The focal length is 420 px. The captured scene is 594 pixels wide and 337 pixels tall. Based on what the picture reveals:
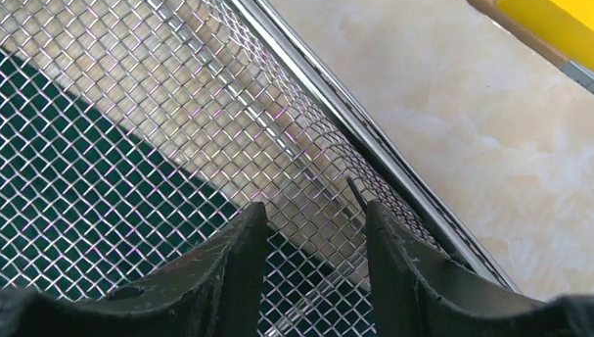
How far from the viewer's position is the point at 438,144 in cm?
15.7

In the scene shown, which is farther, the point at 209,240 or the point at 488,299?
the point at 209,240

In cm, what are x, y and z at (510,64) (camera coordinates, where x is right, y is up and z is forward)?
(8.2, 4.0, 15.5)

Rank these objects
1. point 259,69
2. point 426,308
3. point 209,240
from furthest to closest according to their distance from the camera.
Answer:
point 259,69, point 209,240, point 426,308

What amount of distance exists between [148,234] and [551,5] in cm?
16.2

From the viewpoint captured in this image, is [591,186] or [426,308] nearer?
[426,308]

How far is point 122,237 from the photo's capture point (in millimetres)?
158

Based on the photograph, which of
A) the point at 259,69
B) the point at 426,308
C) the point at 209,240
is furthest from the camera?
the point at 259,69

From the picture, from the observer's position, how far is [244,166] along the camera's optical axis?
15.6cm

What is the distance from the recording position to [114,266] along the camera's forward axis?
0.520 feet

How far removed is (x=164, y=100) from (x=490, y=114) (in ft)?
0.398

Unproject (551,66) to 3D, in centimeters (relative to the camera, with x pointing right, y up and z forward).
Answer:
(9.9, 4.0, 15.5)

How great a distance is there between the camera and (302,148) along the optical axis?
0.513 ft

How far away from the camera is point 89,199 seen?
0.157 m

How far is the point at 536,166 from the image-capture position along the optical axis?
0.158 metres

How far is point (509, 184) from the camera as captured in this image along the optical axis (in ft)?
0.521

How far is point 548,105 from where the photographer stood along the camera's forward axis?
15.6cm

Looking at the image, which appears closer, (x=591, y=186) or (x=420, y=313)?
(x=420, y=313)

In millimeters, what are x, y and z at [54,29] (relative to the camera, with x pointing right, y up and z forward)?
(-84, 49, 151)

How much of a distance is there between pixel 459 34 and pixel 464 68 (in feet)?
0.041

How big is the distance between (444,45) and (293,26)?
0.188 ft

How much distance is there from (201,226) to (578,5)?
0.152 m

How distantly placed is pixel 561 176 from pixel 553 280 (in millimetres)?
42
